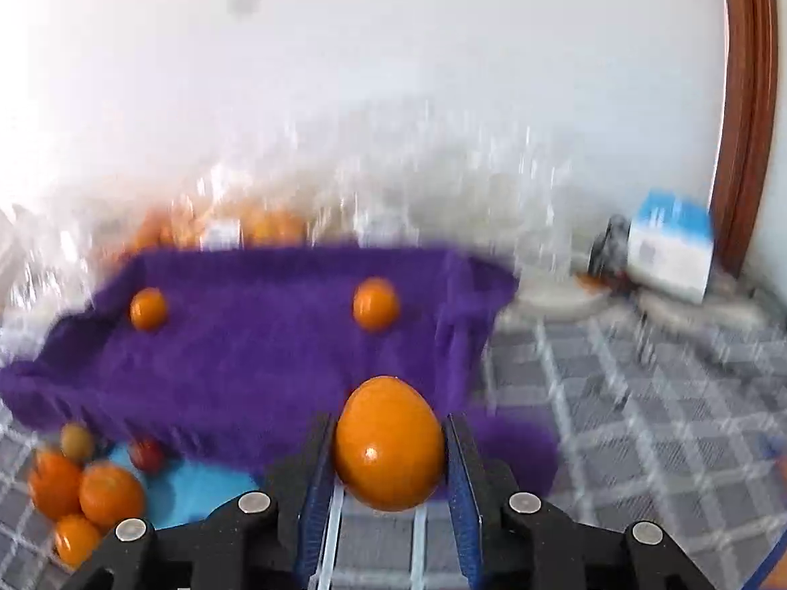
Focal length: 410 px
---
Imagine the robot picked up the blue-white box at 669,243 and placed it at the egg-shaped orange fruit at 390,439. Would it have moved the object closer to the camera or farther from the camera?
closer

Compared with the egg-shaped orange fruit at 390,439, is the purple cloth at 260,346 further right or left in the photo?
left

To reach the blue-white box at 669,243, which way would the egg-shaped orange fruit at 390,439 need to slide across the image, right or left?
right

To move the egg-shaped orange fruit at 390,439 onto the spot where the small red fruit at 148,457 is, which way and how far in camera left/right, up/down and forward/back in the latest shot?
left: 141 mm, down: 50 mm, forward: 98 mm

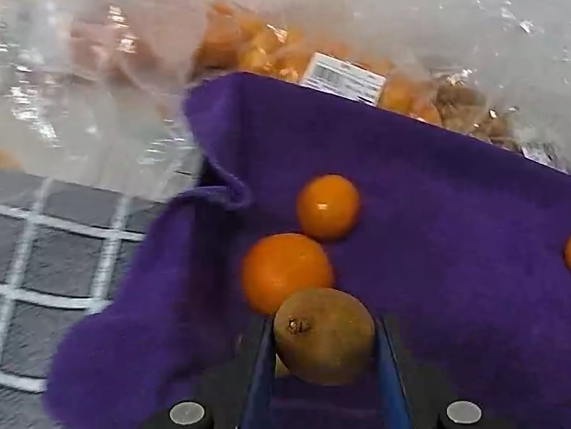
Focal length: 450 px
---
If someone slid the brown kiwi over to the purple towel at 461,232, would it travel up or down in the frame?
up

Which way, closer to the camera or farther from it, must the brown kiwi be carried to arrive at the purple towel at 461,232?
farther

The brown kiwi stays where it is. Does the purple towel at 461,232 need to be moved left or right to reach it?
left

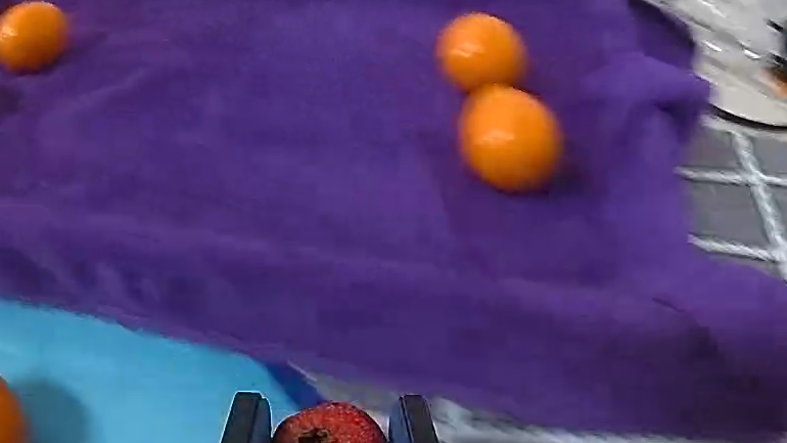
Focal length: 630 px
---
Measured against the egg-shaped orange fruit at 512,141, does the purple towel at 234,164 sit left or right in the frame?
left

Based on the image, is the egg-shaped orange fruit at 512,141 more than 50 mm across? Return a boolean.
false

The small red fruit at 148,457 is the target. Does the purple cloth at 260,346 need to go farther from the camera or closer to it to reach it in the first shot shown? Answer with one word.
closer

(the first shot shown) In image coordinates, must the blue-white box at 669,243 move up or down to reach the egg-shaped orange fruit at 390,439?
down

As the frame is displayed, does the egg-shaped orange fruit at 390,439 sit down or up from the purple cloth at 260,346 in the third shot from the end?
down

